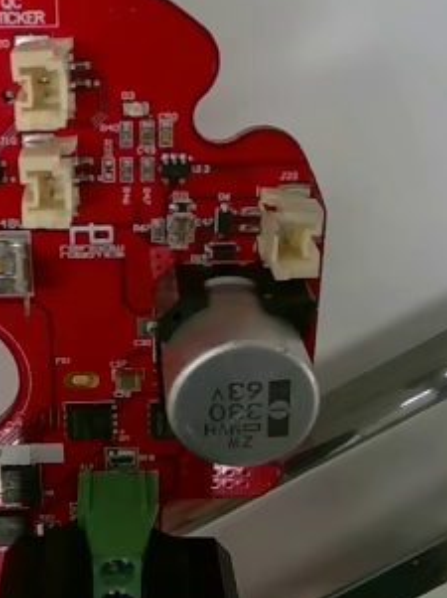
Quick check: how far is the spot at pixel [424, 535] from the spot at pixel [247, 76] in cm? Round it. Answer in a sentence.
The estimated distance from the spot at pixel [247, 76] to the spot at pixel [424, 535] is 9 centimetres.
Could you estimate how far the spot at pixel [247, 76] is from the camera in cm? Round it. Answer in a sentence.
Looking through the camera, the spot at pixel [247, 76] is about 13 centimetres away.
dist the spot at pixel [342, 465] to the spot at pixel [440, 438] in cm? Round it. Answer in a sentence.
The Euclidean distance from the spot at pixel [342, 465] to the spot at pixel [440, 438] measures 2 centimetres.
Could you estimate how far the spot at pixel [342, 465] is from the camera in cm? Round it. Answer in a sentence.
Judging by eye, the spot at pixel [342, 465] is 16 centimetres from the camera.
